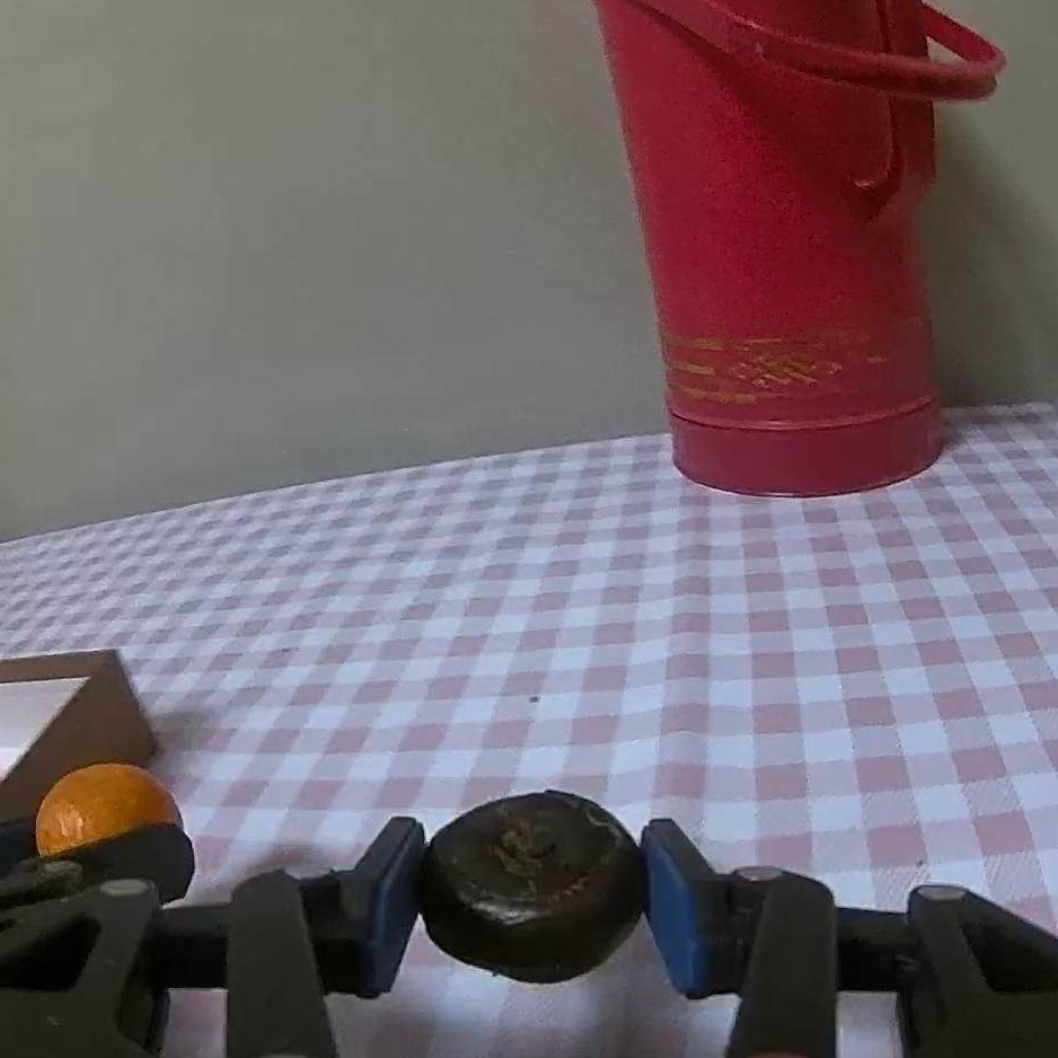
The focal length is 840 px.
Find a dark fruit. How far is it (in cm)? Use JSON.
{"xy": [529, 892], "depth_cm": 12.1}
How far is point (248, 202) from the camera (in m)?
0.503
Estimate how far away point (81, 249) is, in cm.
53.9
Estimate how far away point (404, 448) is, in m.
0.577
